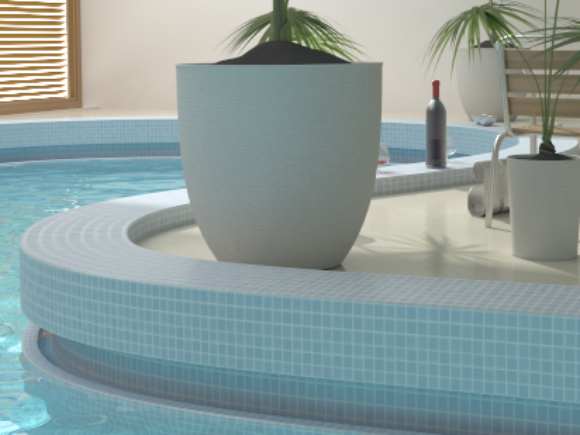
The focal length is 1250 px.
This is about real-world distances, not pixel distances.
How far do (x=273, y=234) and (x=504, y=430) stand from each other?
0.98 m

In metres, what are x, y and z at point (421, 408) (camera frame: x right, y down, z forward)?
(0.33, 0.47, 3.18)

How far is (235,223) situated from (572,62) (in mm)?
1112

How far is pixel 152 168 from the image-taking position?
31.9ft

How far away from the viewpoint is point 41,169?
381 inches

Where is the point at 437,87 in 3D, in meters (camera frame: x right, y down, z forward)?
(0.73, -0.65, 6.21)

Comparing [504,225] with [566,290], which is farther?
[504,225]

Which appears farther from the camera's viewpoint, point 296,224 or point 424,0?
point 424,0

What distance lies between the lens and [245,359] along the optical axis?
127 inches

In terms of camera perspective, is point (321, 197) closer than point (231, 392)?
No

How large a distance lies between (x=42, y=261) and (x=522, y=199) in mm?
1551

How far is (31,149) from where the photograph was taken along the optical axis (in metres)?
10.4

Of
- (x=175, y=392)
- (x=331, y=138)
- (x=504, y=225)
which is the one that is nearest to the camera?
(x=175, y=392)

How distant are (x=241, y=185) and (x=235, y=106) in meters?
0.24

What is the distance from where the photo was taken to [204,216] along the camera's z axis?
3870 mm

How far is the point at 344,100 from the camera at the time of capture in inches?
146

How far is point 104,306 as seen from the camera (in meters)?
3.44

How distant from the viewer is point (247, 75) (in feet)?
12.0

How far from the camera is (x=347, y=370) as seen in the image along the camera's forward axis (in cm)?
313

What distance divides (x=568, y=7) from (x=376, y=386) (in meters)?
9.14

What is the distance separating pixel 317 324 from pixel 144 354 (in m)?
0.52

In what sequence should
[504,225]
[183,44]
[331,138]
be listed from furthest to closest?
[183,44]
[504,225]
[331,138]

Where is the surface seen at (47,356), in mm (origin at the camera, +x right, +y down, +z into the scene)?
(-757, 432, 3904)
